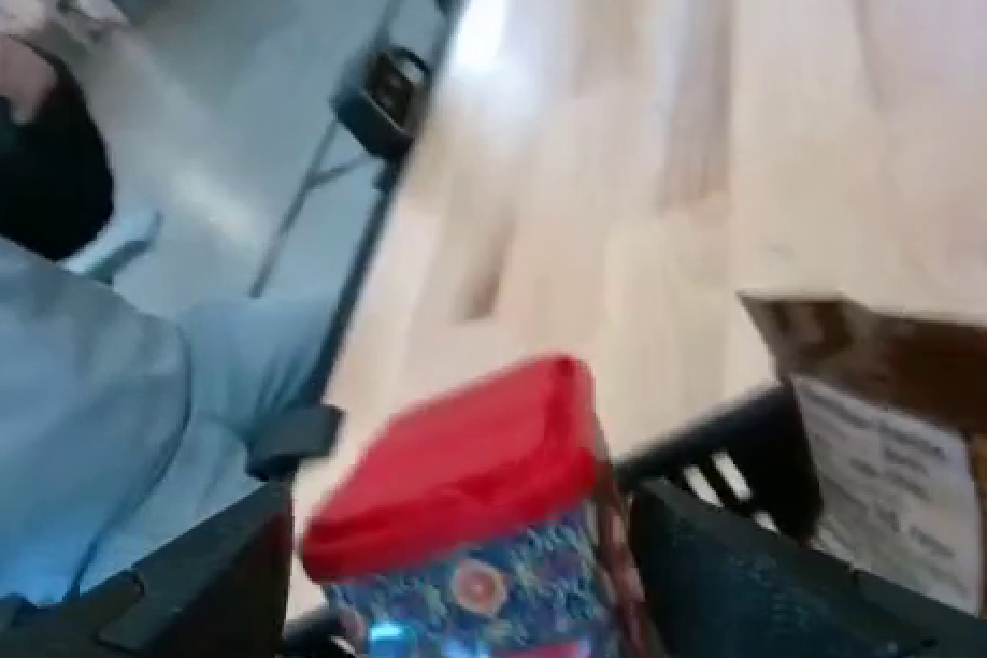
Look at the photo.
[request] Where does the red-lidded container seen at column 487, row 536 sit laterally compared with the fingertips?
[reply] My estimate is 2 millimeters to the right.
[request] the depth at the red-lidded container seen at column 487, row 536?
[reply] It's 95 millimeters away.
